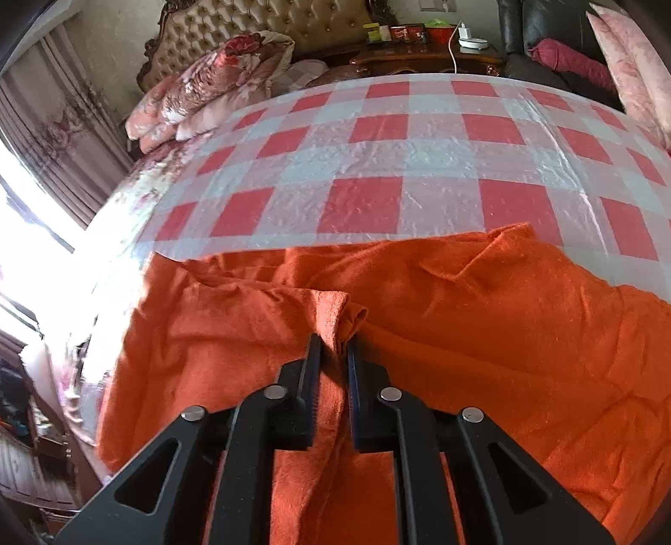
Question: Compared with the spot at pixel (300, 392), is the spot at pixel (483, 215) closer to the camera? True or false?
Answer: False.

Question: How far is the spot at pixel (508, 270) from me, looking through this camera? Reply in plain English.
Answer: About 0.115 meters from the camera.

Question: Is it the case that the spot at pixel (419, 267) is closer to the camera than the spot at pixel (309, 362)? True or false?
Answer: False.

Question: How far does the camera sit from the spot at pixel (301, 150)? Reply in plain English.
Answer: Roughly 0.255 meters from the viewpoint.

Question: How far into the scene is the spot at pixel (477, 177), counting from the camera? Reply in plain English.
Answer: That's 0.168 meters.

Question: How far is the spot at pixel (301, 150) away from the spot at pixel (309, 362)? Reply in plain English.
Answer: Around 0.229 meters.

